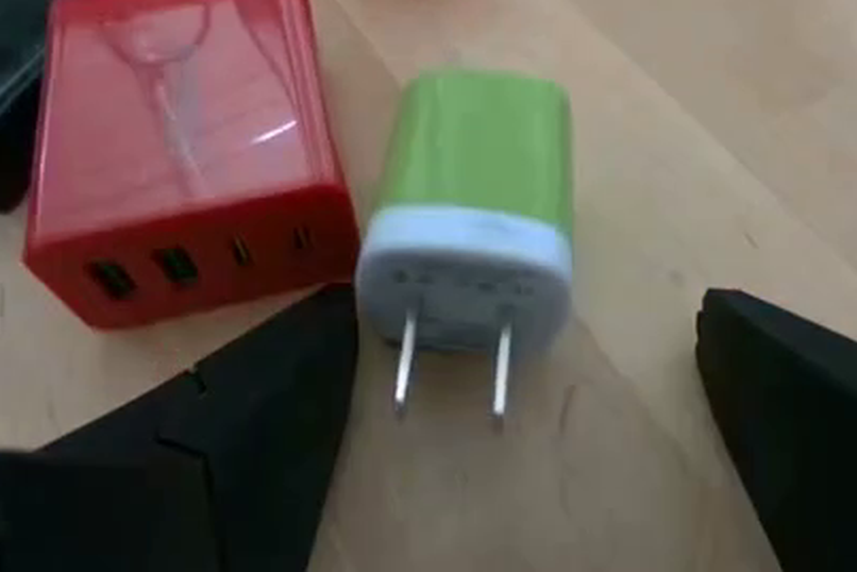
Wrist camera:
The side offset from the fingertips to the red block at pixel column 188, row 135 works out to 4.9 centimetres to the left.
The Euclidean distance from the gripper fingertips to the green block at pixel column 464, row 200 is 3.0 centimetres.
